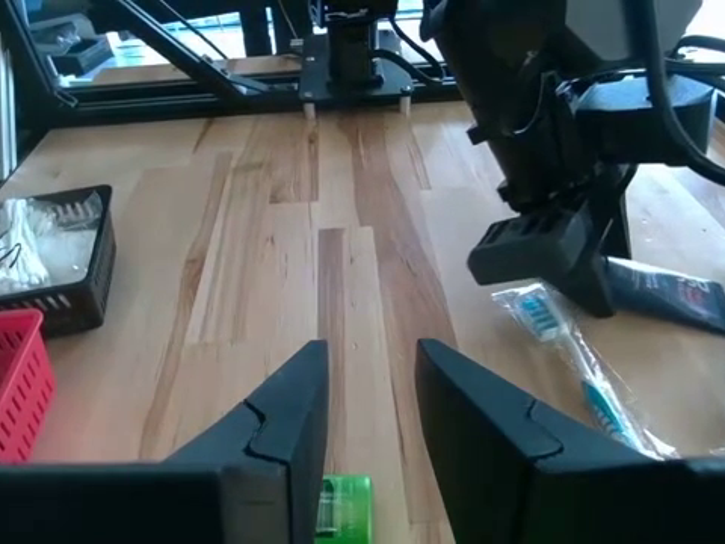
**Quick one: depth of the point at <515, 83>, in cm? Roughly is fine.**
26 cm

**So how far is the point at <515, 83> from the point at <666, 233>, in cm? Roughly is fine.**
21 cm

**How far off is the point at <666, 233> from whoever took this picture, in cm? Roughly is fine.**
38 cm

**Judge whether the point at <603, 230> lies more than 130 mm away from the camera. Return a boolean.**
true

